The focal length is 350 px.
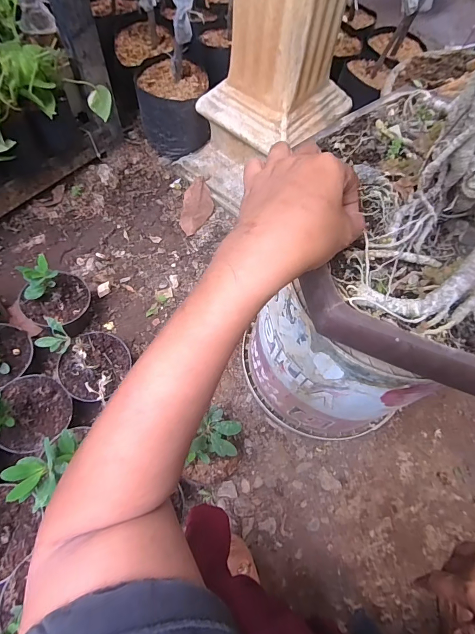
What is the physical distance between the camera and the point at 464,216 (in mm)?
315

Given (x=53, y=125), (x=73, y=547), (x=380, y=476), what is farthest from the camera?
(x=53, y=125)

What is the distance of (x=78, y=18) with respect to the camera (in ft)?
2.099

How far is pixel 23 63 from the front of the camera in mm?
605

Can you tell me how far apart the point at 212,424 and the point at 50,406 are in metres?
0.271

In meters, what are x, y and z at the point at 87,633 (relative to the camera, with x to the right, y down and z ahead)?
(-0.074, 0.156, 0.174)

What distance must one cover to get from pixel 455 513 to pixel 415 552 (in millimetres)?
102

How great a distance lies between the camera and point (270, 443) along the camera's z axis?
2.177 ft

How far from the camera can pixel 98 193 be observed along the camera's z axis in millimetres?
870

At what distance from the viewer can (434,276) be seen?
277mm

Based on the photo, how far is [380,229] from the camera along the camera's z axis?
12.00 inches

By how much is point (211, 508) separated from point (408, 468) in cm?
40.1

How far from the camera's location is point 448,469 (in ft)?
2.129

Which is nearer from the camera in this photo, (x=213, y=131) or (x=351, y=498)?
(x=351, y=498)

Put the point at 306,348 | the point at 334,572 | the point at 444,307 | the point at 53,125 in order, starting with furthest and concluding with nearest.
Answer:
the point at 53,125 > the point at 334,572 > the point at 306,348 > the point at 444,307

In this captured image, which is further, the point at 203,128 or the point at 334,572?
the point at 203,128

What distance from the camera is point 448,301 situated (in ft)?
0.868

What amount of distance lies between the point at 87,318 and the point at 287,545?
567 mm

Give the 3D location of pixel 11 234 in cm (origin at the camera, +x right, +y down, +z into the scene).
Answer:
(-50.9, -18.6, 79.6)

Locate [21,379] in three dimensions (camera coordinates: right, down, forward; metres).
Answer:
(-0.360, 0.103, 0.589)

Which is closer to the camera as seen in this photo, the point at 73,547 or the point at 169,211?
the point at 73,547

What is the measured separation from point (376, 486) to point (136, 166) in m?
0.895

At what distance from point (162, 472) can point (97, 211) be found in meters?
0.767
